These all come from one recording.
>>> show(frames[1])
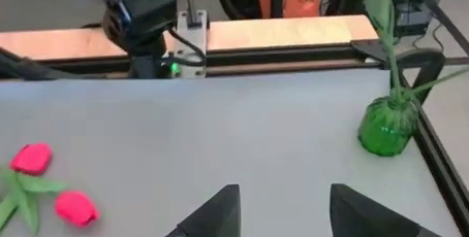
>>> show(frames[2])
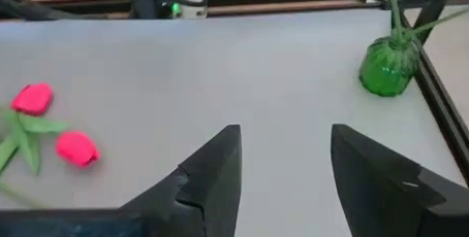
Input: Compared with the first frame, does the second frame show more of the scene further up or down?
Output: Down
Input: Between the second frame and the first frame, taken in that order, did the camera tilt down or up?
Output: Up
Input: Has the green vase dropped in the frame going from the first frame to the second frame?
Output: No
